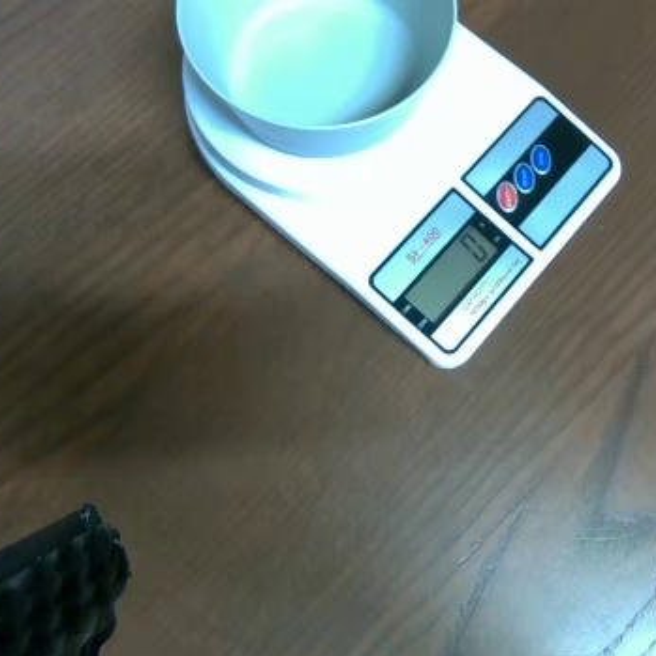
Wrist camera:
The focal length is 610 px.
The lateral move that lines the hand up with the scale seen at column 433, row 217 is 0.7 inches right.
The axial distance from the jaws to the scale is 9.2 inches.
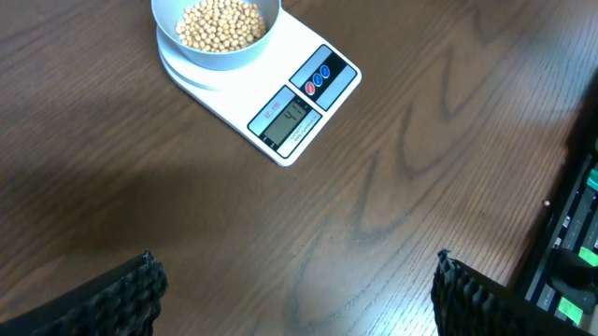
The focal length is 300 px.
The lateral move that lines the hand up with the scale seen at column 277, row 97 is 1.0 inches left.
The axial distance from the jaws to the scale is 10.4 inches.
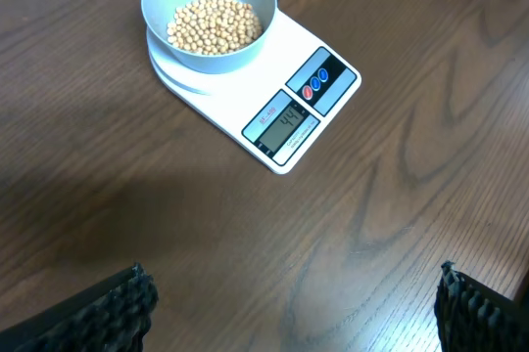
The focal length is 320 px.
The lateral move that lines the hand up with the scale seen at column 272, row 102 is 1.0 inches left.
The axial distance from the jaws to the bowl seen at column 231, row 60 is 9.1 inches.
